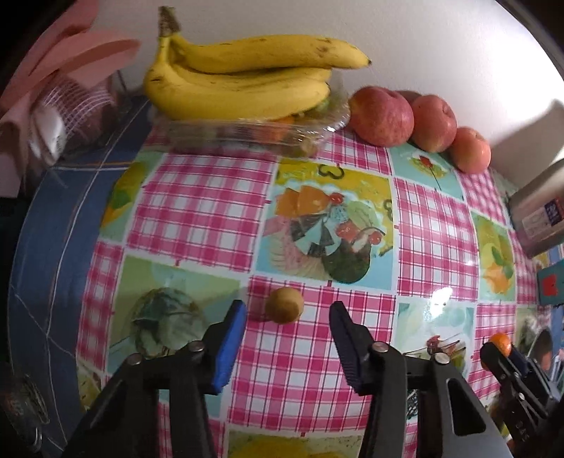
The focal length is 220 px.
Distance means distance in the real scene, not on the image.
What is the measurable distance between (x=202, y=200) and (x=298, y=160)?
0.099 metres

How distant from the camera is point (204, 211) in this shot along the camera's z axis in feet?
0.571

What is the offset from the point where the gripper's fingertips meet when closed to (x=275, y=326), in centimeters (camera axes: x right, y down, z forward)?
(-0.8, 2.4, 2.3)

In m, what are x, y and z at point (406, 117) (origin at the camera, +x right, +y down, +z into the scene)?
(0.130, -0.141, 0.175)

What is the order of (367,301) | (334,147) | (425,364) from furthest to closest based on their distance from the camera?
(334,147) → (367,301) → (425,364)

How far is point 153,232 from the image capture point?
0.546 feet

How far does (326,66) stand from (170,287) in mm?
249

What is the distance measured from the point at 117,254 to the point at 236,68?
208 mm

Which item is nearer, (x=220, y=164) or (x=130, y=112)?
(x=220, y=164)

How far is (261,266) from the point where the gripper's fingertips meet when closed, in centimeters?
4.4

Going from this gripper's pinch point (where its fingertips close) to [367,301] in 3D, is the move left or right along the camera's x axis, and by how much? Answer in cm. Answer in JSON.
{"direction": "right", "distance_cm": 6.7}

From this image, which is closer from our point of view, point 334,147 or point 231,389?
point 231,389

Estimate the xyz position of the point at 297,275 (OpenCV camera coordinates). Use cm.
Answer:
(0.9, 2.1, 16.5)

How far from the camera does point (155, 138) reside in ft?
0.671

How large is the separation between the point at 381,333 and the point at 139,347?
0.669ft

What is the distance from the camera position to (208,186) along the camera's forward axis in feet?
0.600

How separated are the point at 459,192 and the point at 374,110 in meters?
0.159

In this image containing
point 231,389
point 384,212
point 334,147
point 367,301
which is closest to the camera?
point 231,389

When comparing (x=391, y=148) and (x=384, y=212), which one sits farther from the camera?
(x=391, y=148)

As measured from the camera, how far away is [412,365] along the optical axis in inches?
2.50

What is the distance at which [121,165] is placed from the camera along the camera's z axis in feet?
0.626

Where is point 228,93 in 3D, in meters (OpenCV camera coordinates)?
(-0.047, -0.127, 0.139)

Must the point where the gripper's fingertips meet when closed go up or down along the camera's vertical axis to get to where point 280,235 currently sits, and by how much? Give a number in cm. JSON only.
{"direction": "up", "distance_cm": 4.5}

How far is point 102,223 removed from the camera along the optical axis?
0.167 meters

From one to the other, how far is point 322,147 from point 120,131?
28.6cm

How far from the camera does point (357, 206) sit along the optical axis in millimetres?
186

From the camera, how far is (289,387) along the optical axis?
140mm
